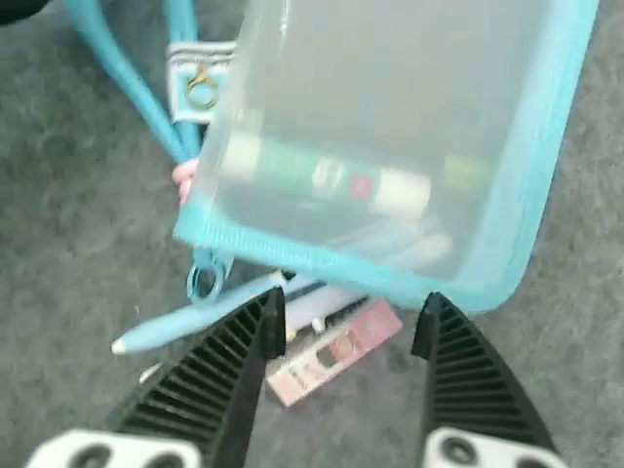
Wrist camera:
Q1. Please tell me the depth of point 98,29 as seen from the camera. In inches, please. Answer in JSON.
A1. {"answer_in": 6.6}

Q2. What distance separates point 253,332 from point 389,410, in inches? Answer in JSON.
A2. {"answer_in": 4.7}

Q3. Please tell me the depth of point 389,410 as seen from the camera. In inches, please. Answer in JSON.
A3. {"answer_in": 8.2}

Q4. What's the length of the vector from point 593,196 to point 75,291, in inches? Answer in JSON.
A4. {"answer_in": 9.3}

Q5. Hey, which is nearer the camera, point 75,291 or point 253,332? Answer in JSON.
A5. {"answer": "point 253,332"}

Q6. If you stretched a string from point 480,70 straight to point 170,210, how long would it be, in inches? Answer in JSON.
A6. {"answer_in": 5.8}

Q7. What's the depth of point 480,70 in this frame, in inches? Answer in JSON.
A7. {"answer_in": 7.7}

